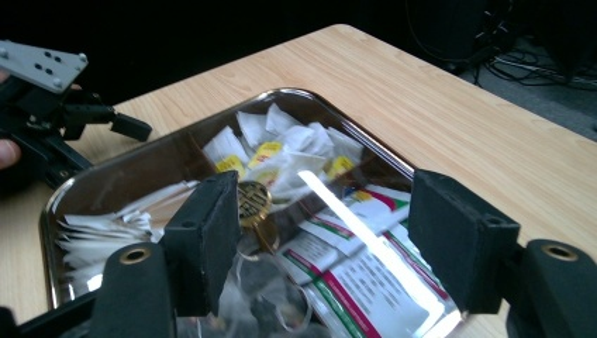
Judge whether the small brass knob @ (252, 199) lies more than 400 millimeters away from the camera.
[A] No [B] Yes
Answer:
[A] No
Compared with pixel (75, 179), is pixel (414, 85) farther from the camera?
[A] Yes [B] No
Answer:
[A] Yes
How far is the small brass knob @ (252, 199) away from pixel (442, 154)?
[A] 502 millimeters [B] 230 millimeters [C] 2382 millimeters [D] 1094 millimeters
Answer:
[B] 230 millimeters
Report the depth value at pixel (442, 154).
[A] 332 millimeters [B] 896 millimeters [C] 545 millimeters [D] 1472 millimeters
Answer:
[A] 332 millimeters
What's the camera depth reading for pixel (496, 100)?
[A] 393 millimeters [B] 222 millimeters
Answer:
[A] 393 millimeters
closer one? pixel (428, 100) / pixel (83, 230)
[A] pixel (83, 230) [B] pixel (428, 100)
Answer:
[A] pixel (83, 230)
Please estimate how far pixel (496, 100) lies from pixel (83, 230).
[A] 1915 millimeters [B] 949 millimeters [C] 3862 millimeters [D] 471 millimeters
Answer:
[D] 471 millimeters
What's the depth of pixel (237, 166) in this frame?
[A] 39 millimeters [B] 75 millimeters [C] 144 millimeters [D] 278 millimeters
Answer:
[D] 278 millimeters
